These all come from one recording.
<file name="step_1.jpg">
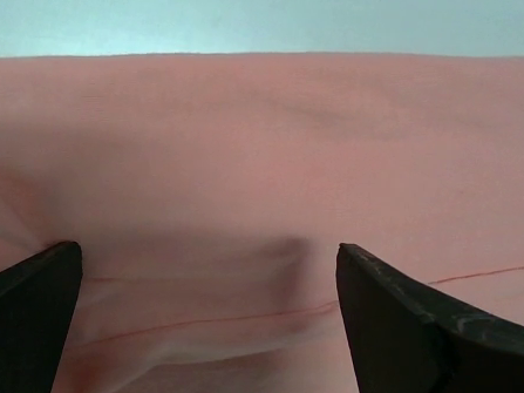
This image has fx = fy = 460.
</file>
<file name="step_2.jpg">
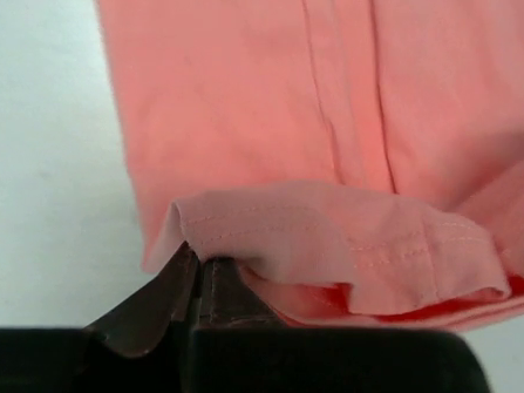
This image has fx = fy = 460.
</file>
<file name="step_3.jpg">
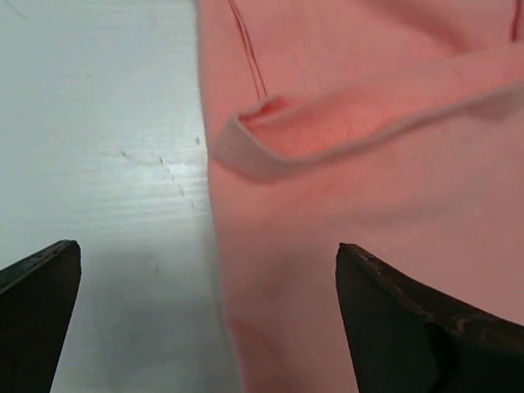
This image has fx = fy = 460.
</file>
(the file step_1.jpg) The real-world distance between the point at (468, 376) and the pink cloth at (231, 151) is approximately 10.4 cm.
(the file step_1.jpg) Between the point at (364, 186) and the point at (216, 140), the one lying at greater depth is the point at (364, 186).
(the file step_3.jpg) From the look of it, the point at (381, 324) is 10.9 cm from the camera.
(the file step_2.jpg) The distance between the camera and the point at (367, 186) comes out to 22.5 cm.
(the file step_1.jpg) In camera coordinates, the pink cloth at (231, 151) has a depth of 15.7 cm.
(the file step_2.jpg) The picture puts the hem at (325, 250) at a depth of 15.5 cm.
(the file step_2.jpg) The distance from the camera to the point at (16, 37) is 20.0 cm.
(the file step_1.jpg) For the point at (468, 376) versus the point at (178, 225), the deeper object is the point at (178, 225).
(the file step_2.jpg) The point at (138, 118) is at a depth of 21.2 cm.
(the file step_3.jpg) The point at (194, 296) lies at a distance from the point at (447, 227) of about 12.8 cm.
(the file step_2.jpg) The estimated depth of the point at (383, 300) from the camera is 17.8 cm.
